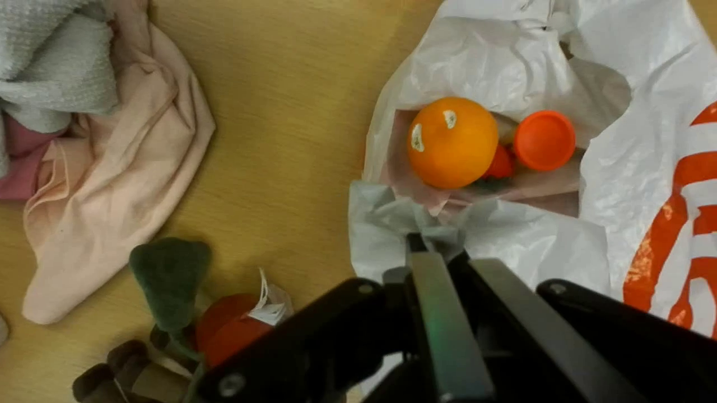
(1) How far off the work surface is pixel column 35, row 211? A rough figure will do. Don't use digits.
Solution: two centimetres
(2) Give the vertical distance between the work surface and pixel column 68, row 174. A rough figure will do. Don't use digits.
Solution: four centimetres
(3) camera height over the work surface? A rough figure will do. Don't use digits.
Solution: thirty-nine centimetres
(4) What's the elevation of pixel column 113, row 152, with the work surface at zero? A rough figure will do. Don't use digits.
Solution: four centimetres
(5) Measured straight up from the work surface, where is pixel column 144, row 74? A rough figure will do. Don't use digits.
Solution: three centimetres
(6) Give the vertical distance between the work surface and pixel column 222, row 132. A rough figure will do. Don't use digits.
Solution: zero centimetres
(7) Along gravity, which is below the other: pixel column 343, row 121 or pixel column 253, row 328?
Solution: pixel column 343, row 121
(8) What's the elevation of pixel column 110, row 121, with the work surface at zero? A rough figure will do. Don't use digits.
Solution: four centimetres
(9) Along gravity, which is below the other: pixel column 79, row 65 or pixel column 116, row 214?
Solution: pixel column 116, row 214
